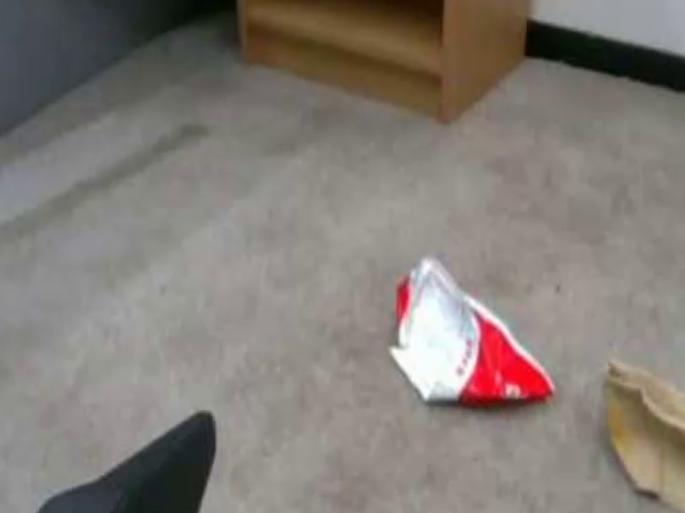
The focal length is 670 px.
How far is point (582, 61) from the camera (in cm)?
119.8
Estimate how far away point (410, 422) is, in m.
0.568
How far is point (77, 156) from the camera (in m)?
0.887
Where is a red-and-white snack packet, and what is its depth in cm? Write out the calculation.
Position in the image: (463, 343)
Opposite edges: (397, 289), (501, 403)
Span in pixels = sqrt((501 - 397)^2 + (403 - 289)^2) = 154 px
Real span ≈ 14.1 cm
Depth = focal length * real span / span in pixels = 670 * 14.1 / 154 = 61.3 cm
